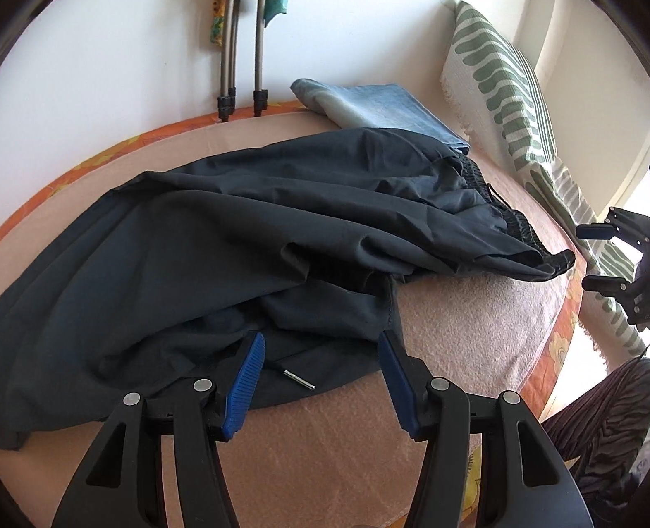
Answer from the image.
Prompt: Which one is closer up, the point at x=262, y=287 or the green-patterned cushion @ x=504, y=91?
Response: point at x=262, y=287

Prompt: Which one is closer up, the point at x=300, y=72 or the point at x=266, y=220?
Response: point at x=266, y=220

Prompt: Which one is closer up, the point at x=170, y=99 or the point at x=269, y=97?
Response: point at x=170, y=99

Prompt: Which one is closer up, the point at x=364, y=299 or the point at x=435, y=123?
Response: point at x=364, y=299

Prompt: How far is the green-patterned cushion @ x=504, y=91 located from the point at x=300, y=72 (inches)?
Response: 20

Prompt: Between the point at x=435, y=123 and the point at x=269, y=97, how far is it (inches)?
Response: 13

